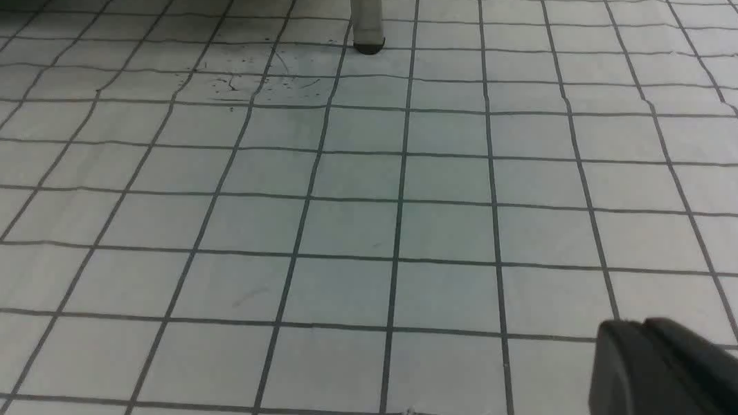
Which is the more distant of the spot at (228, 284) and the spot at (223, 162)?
The spot at (223, 162) is further away.
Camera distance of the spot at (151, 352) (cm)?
About 26.6 centimetres.
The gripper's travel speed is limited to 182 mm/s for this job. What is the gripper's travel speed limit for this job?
The travel speed limit is 182 mm/s.
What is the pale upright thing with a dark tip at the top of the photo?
A furniture leg
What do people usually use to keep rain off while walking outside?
An umbrella
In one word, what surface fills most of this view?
Floor
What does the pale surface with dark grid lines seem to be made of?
Ceramic tiles
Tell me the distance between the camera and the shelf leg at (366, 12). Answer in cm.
Its depth is about 41.5 centimetres.
